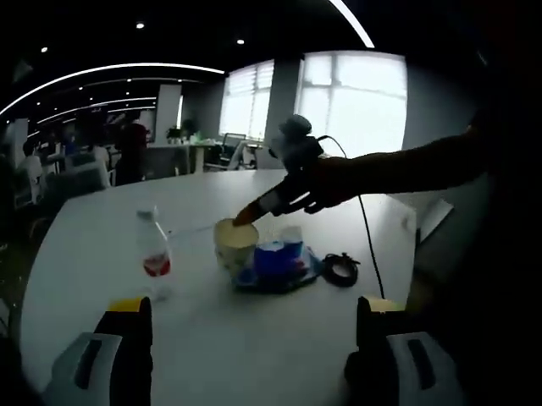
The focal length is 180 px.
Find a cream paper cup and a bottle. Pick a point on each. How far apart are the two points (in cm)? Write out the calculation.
Cream paper cup: pixel (235, 243), depth ≈ 26.7 cm
Bottle: pixel (153, 244), depth ≈ 23.9 cm
Offset in the image plane ≈ 13.0 cm
Depth offset = 26.7 - 23.9 = 2.8 cm
Distance = √(offset in the image plane² + depth offset²) = √(13.0² + 2.8²) = 13.3 cm
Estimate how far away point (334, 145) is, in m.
2.343
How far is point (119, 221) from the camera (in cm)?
47.1
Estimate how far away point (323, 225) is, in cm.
58.4
